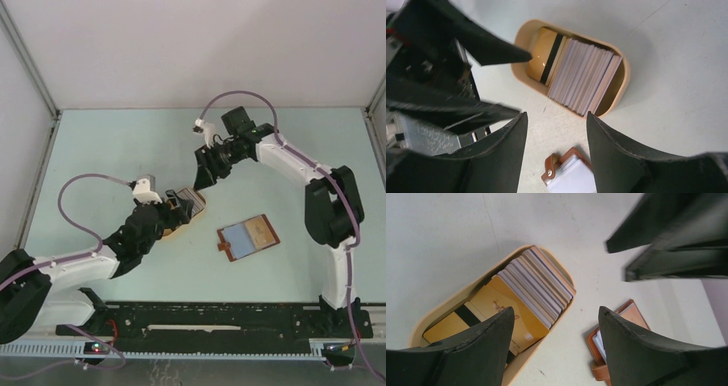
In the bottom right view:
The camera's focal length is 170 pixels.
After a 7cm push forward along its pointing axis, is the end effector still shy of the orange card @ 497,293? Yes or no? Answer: No
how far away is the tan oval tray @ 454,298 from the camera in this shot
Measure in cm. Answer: 17.0cm
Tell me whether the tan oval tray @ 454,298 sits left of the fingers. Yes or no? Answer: Yes
